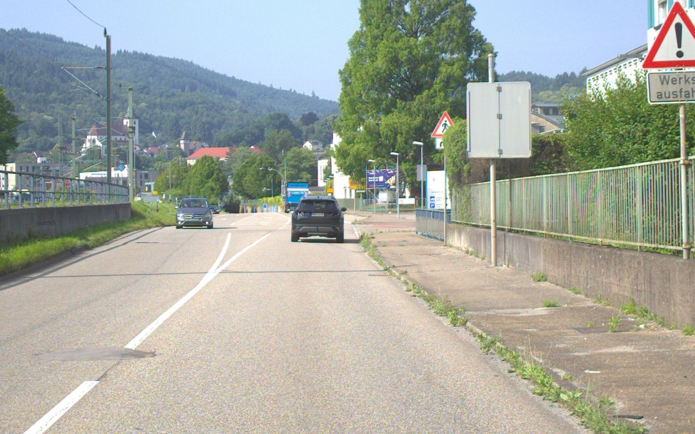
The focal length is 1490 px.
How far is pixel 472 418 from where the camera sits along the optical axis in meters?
10.9

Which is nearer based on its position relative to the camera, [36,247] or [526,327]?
[526,327]

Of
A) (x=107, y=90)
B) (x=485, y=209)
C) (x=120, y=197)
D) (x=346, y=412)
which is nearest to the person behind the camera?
(x=346, y=412)

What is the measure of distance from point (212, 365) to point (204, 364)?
0.07 m

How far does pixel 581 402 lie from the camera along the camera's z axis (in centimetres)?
1102

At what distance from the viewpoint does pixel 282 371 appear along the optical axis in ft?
44.2

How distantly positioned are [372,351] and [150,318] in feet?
15.2

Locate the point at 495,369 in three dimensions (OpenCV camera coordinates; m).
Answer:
(1.37, 1.41, 13.85)

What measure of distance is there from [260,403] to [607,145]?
14.9 meters

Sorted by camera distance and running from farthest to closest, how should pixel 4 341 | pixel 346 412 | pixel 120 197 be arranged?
pixel 120 197
pixel 4 341
pixel 346 412

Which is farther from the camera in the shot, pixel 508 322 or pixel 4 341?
pixel 508 322

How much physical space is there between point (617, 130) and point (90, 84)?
190ft

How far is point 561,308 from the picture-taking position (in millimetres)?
20177

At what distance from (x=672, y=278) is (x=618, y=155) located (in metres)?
7.56

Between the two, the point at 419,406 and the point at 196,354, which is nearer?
the point at 419,406

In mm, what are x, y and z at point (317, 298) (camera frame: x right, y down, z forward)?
(-463, 1286, 23437)

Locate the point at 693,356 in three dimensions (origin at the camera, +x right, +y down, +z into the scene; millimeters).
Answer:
(3231, 1293, 13933)

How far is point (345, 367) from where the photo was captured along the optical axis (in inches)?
547

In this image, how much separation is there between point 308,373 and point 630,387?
9.78 feet

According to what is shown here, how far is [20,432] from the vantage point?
9812mm

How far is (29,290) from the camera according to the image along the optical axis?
2480cm

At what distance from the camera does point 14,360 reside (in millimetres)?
14315

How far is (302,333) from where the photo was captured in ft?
57.1
